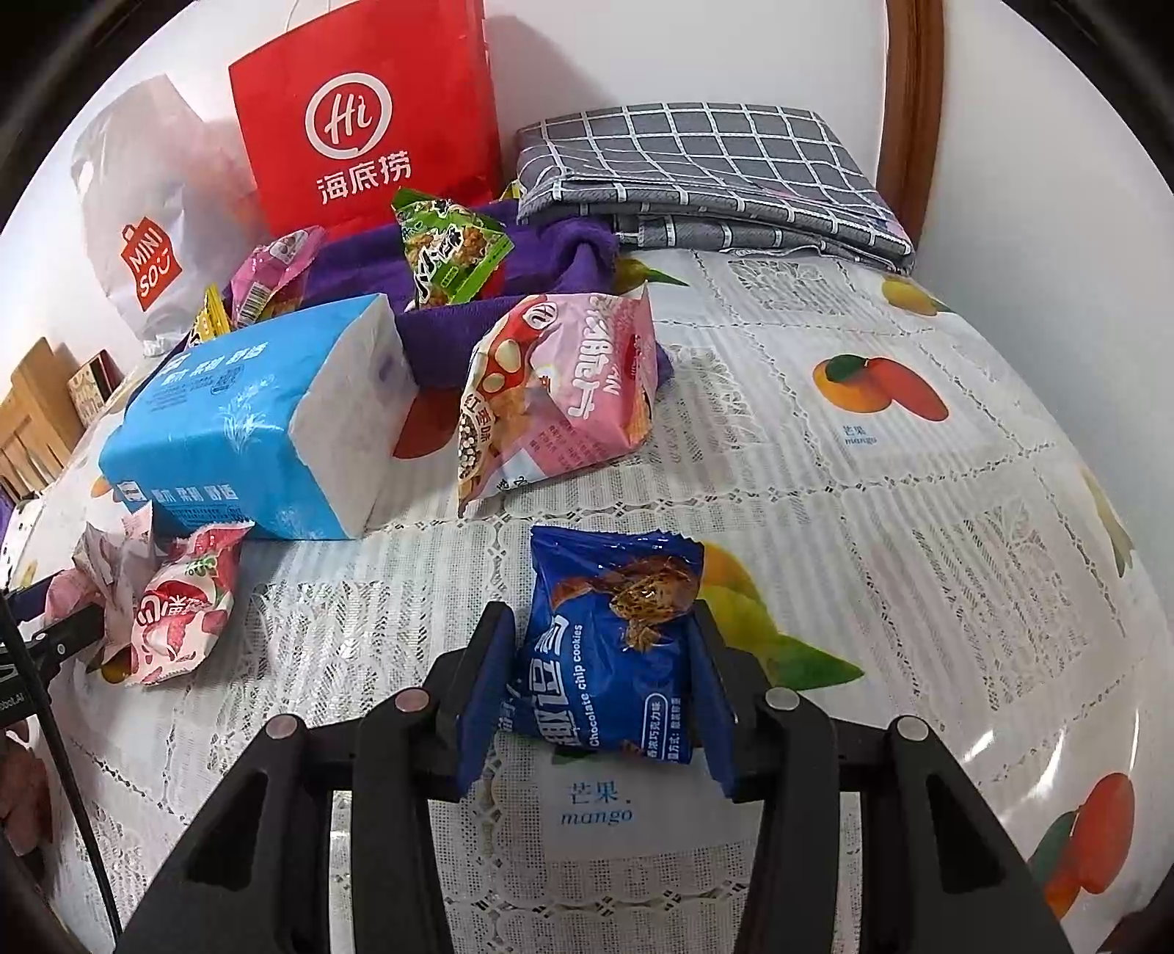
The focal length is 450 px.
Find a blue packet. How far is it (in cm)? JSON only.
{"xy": [601, 664], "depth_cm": 10.0}
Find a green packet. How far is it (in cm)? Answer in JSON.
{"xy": [454, 246], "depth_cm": 17.8}
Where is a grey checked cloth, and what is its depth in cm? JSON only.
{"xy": [711, 177], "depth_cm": 28.4}
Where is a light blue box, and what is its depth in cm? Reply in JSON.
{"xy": [275, 425], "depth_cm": 10.8}
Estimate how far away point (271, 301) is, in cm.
22.7
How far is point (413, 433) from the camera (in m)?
0.181
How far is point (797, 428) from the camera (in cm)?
17.1
